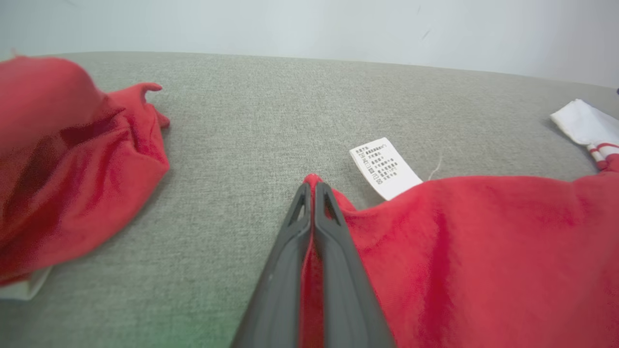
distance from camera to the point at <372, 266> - 3.6 inches
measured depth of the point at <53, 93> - 2.5 inches
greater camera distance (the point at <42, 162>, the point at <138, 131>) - the point at <138, 131>
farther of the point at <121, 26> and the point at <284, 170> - the point at <121, 26>
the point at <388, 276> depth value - 3.6 inches
